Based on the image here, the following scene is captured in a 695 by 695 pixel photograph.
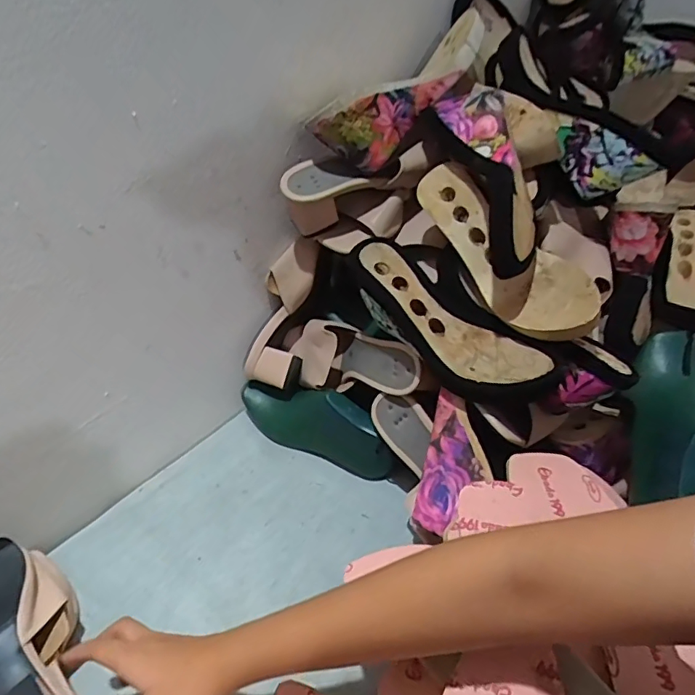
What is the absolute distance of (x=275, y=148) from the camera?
570mm

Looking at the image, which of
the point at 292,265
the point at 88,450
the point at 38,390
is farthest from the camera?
the point at 292,265

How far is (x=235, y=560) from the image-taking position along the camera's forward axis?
57.6 centimetres

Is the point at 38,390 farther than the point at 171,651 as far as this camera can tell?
Yes

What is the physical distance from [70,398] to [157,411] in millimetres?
114

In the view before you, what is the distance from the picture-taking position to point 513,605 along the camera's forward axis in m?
0.32

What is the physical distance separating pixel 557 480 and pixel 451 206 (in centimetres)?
28.8

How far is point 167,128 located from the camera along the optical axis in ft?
1.54

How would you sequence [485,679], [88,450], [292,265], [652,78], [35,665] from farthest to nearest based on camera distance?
[652,78], [292,265], [88,450], [35,665], [485,679]

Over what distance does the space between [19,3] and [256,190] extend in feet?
0.87

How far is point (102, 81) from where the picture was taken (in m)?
0.41

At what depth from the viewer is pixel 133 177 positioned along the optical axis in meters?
0.46

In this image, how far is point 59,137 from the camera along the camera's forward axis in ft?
1.34

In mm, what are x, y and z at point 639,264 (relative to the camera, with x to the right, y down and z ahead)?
(328, -94, 587)

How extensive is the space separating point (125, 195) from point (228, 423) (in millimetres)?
348

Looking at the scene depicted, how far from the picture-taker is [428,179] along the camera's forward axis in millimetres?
564

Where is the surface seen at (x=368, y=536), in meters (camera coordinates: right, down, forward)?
(0.025, 0.217, 0.601)

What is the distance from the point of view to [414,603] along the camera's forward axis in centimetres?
33.6

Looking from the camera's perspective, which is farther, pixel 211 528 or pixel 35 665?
pixel 211 528

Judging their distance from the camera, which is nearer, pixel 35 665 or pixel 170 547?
pixel 35 665

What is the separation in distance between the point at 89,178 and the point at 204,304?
19.4 cm

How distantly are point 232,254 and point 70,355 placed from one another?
0.20 meters

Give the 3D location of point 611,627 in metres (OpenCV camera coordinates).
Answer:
(0.138, 0.146, 0.273)
